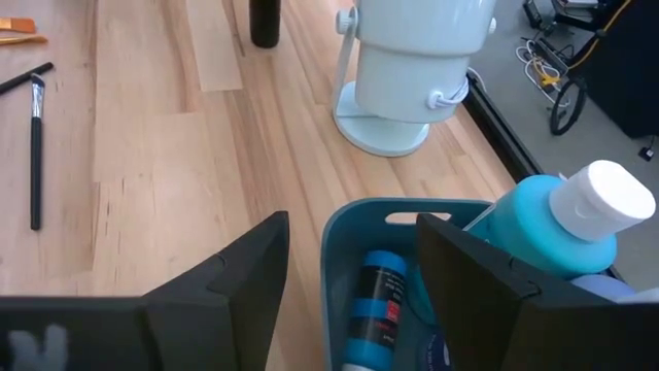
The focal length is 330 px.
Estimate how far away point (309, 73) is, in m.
0.38
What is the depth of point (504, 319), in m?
0.06
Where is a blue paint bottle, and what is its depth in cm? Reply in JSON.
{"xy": [381, 283], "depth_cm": 22.7}
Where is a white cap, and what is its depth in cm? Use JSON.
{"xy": [602, 201], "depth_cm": 12.6}
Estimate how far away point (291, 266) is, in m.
0.26
